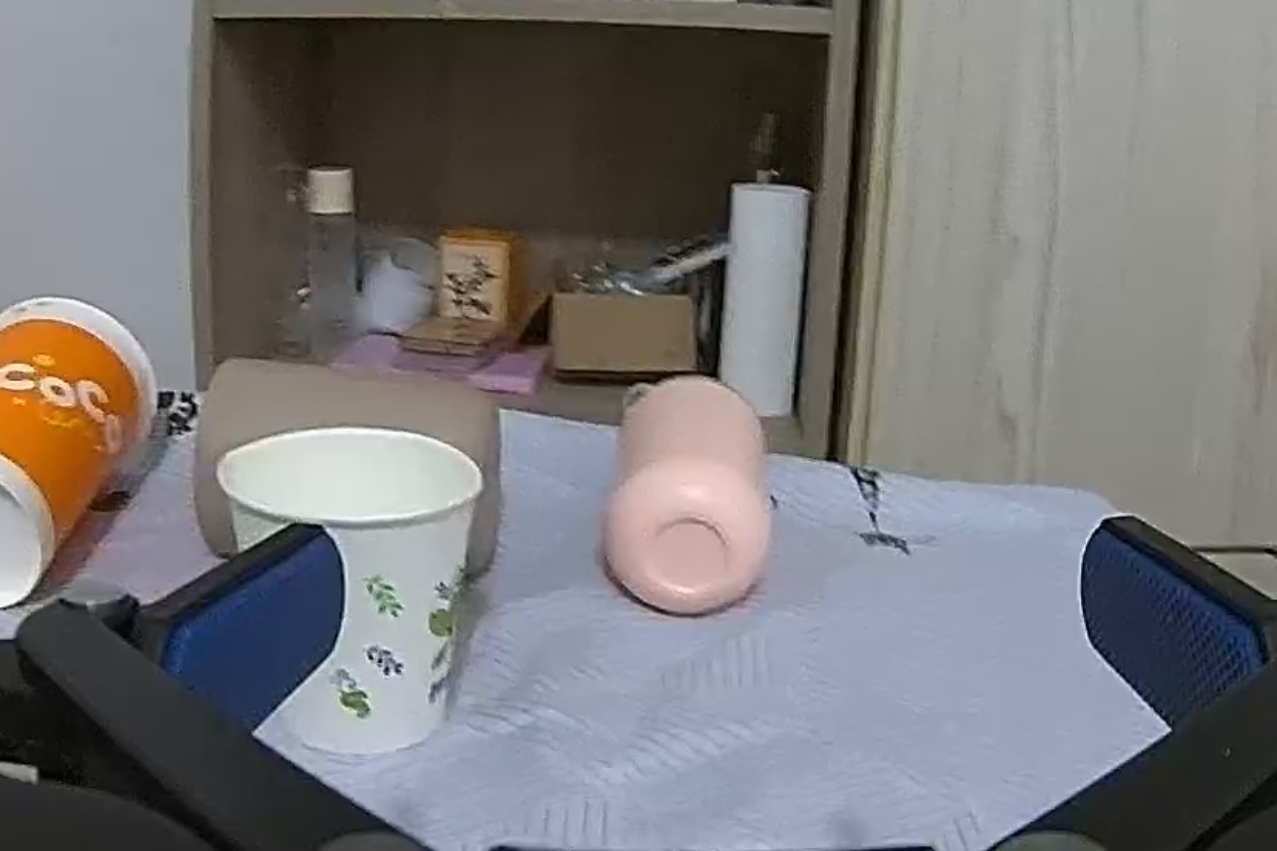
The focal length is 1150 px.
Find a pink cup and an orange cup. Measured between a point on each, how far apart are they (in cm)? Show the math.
Pink cup: pixel (685, 518), depth ≈ 38.1 cm
Orange cup: pixel (22, 449), depth ≈ 34.4 cm
Gap in the image plane ≈ 23.1 cm
Depth gap = 38.1 - 34.4 = 3.7 cm
Distance = √(gap in the image plane² + depth gap²) = √(23.1² + 3.7²) = 23.4 cm
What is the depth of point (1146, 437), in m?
0.754
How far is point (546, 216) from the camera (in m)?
1.072
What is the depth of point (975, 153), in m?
0.723
